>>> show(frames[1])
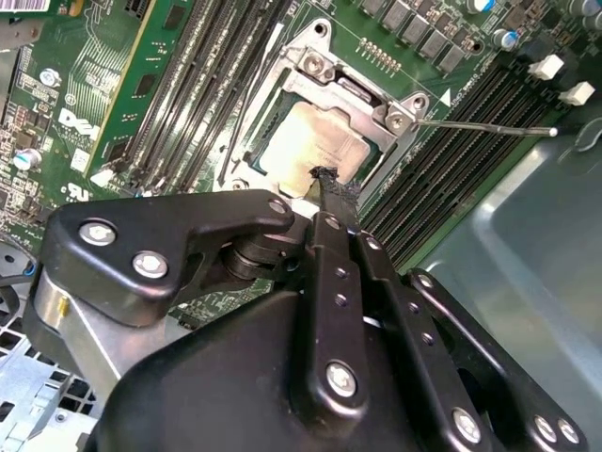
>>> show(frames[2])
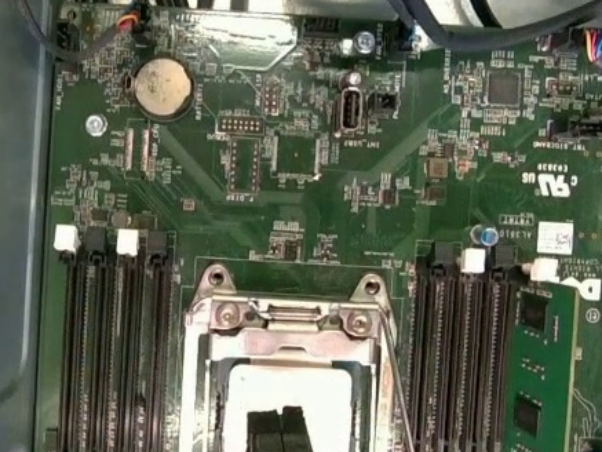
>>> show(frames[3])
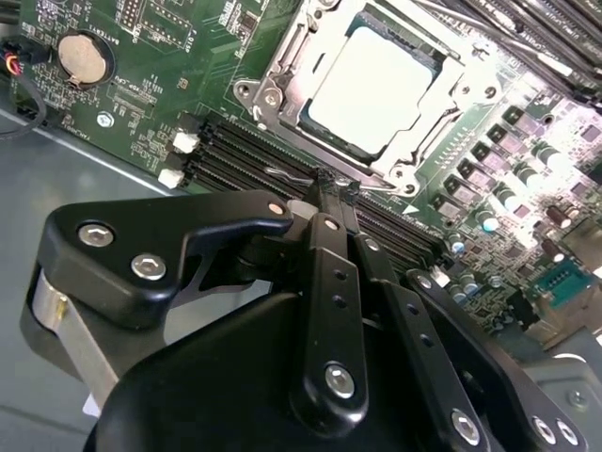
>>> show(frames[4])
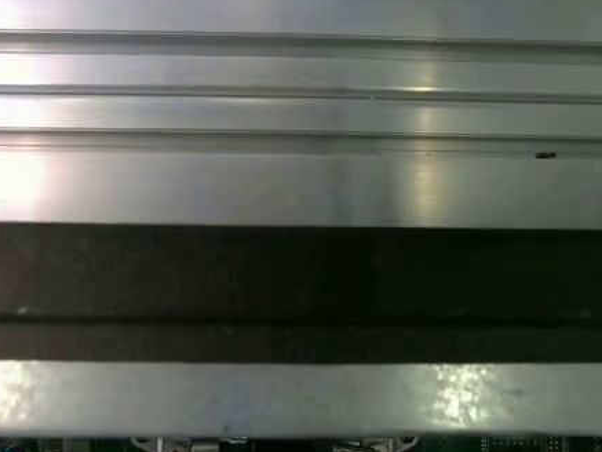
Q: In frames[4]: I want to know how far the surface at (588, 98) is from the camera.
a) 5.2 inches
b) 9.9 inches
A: b)
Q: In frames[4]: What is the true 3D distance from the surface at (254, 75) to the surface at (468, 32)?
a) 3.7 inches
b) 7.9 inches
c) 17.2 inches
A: a)
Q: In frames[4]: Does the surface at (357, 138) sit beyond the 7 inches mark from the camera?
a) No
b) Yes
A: b)
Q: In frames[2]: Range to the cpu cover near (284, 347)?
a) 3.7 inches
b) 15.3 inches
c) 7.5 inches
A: c)
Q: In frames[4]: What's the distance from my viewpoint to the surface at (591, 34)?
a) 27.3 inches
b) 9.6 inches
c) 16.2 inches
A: b)
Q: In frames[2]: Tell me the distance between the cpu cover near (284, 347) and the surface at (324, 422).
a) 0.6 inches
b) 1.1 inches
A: b)
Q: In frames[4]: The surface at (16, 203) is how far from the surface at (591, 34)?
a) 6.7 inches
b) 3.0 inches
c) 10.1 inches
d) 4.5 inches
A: c)
